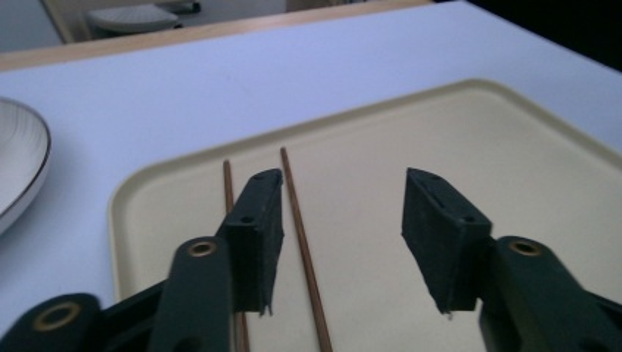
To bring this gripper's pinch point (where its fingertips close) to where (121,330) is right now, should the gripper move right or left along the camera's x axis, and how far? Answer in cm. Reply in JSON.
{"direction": "left", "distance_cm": 4.7}

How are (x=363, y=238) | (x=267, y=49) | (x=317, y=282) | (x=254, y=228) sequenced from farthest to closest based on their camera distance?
(x=267, y=49), (x=363, y=238), (x=317, y=282), (x=254, y=228)

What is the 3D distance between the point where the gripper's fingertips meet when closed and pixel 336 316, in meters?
0.093

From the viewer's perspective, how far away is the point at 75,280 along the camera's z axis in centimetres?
18.2

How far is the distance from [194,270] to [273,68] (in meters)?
0.325

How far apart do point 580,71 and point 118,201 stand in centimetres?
52.0

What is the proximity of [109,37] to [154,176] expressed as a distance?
5.875 feet

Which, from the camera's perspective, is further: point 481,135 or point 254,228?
point 481,135

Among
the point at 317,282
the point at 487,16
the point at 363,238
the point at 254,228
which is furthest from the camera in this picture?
the point at 487,16

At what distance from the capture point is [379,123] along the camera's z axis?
293 millimetres

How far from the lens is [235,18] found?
1.837 m

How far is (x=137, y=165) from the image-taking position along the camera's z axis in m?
0.246

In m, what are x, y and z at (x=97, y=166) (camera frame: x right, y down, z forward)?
(-0.164, -0.007, 0.242)

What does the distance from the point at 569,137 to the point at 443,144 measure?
121 millimetres

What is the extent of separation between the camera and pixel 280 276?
0.189 m

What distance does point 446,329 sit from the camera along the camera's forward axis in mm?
174

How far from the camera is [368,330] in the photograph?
17.1cm

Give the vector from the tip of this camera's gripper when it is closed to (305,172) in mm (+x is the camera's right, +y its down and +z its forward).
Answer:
(-14, -10, 134)

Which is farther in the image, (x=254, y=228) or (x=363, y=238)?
(x=363, y=238)

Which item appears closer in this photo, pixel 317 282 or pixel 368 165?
pixel 317 282

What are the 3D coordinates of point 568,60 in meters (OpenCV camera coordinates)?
(0.335, -0.150, 0.411)

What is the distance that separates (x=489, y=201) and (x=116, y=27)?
5.996 ft

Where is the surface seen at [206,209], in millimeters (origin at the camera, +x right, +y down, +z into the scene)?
(-72, 23, 218)

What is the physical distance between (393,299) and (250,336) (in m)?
0.083

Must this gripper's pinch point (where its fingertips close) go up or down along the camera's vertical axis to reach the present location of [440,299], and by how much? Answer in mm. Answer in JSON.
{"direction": "down", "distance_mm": 23}

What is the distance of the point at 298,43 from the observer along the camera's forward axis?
40.1cm

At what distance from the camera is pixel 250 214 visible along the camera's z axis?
77mm
